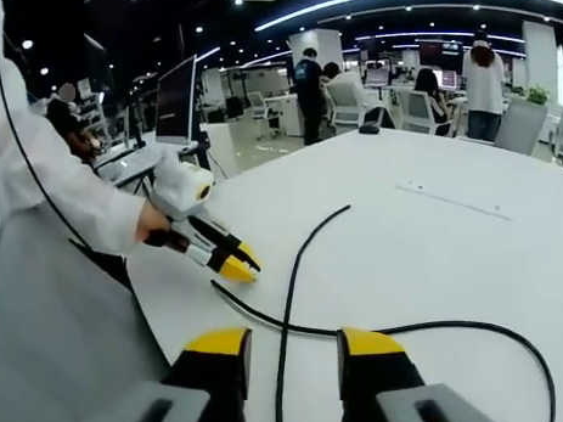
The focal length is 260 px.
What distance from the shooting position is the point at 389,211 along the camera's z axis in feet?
1.57

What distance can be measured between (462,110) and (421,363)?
2.98 metres

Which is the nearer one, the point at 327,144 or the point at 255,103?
the point at 327,144

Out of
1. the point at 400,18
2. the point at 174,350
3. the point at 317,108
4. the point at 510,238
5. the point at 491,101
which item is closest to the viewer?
the point at 174,350

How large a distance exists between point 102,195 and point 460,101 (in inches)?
125.74

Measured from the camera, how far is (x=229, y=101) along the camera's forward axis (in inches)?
221.34

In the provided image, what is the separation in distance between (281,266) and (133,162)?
56.8 cm

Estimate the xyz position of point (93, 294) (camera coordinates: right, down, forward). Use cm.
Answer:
(-27.2, 11.6, 27.8)

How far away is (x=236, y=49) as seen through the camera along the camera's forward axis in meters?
5.11

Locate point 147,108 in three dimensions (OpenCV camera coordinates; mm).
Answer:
(-2751, -2080, 4418)

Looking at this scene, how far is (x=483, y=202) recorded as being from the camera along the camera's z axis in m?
0.44

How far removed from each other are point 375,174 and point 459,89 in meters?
3.02

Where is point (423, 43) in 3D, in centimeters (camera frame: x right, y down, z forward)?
(176.9, -217.8, 237.5)

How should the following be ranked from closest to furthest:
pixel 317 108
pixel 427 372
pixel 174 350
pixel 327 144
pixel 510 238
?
pixel 427 372
pixel 174 350
pixel 510 238
pixel 327 144
pixel 317 108

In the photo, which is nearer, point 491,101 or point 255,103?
point 491,101

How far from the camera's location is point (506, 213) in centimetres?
38.4

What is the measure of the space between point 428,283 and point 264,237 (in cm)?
29.3

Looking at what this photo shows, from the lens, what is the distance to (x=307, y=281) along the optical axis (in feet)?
1.16

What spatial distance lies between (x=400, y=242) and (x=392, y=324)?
0.17 metres

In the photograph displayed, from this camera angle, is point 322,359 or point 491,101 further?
point 491,101

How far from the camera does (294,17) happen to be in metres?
4.54

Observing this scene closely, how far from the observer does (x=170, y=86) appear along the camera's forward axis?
27.37 inches

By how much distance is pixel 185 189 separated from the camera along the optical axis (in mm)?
309
